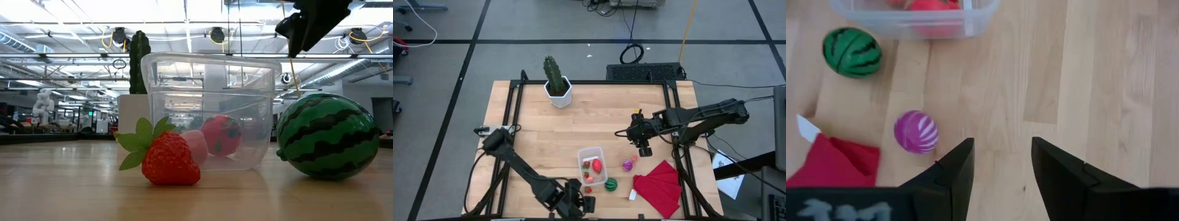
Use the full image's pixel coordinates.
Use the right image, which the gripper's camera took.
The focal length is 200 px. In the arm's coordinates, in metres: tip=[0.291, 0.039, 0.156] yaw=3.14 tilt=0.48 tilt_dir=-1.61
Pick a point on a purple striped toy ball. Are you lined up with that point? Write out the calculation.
Purple striped toy ball: pixel (916, 131)
Where the gripper would land: (988, 139)
Gap right in the image ≈ -0.083 m
Gap up in the image ≈ 0.009 m
Image right, in the arm's axes = (cos(yaw), sin(yaw)) = (cos(3.14), sin(3.14)) = (-1.000, 0.002)
Image up, in the arm's axes = (-sin(yaw), cos(yaw)) = (-0.002, -1.000)
Move = gap right · image right + gap up · image up = -0.083 · (-1.000, 0.002) + 0.009 · (-0.002, -1.000) = (0.083, -0.009) m
Goal = tip + move = (0.291, 0.039) + (0.083, -0.009) = (0.374, 0.030) m
Distance to move = √(0.083² + (-0.009)²) = 0.083 m
Lined up (within 0.02 m)? 0.083 ≥ 0.02, so no
